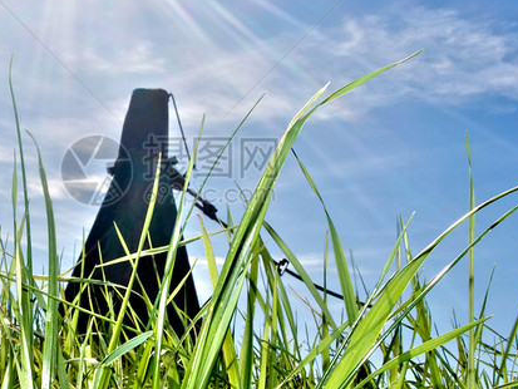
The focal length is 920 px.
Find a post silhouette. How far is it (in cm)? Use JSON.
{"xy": [131, 235], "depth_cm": 380.0}
